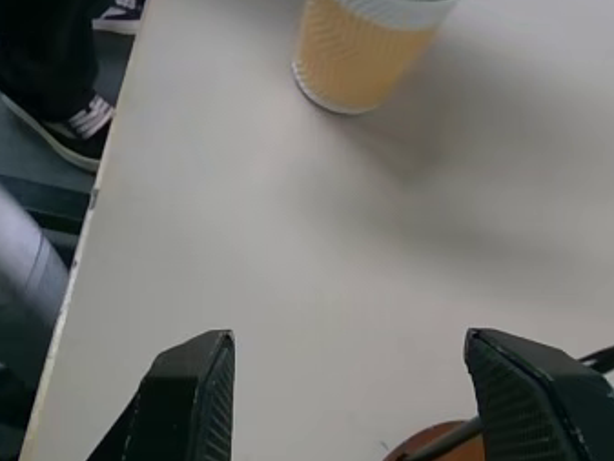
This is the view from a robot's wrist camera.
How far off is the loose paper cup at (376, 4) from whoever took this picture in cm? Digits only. 30.2
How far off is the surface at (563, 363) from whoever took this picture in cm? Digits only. 8.3
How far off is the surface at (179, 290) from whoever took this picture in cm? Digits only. 30.8
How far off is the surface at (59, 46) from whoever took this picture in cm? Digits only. 89.7
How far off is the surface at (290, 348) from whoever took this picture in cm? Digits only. 30.7
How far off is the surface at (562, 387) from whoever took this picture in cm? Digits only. 7.7
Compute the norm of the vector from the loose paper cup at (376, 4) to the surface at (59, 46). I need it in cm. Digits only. 69.8
